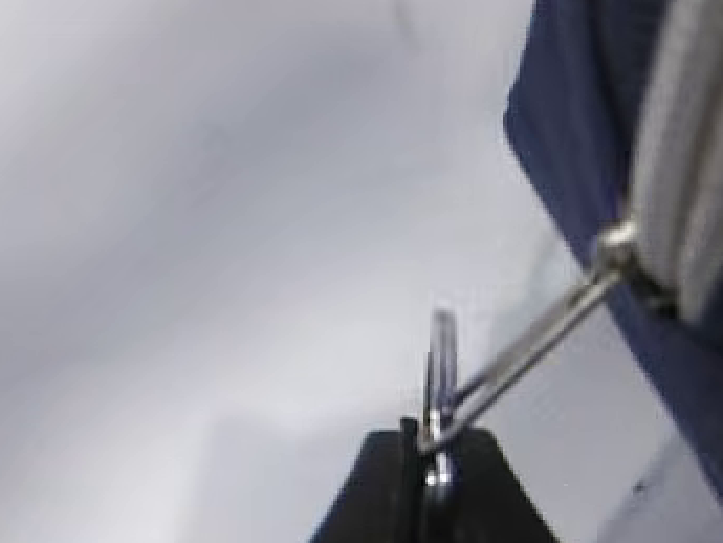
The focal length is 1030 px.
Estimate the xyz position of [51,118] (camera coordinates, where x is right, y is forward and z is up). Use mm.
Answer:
(-64, 219, 32)

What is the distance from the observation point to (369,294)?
19.6cm

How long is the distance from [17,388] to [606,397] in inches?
4.55

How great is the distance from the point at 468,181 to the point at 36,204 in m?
0.089

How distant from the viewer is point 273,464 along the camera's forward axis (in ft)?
0.640

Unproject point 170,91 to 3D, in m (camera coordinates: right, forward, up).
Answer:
(-0.039, 0.214, 0.037)

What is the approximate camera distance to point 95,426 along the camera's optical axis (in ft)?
0.671

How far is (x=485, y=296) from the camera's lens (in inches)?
7.43

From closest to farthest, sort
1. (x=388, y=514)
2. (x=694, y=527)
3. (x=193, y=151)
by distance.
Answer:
(x=388, y=514)
(x=694, y=527)
(x=193, y=151)

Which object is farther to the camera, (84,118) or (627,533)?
(84,118)

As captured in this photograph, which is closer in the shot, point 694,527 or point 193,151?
point 694,527

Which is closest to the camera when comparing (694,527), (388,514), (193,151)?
(388,514)

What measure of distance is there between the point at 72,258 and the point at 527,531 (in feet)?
0.471

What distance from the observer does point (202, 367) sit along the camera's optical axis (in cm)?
20.3

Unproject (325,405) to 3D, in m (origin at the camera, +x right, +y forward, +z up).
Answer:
(-0.007, 0.196, -0.025)

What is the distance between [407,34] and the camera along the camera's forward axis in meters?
0.208

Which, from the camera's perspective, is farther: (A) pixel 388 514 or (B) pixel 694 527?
(B) pixel 694 527

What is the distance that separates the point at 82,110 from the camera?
0.714ft

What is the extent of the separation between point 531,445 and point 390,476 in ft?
0.262

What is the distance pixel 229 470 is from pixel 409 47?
9.0 cm

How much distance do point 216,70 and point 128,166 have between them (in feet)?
0.087

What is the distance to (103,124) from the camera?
0.216 meters

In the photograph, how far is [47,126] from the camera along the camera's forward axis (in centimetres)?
21.9
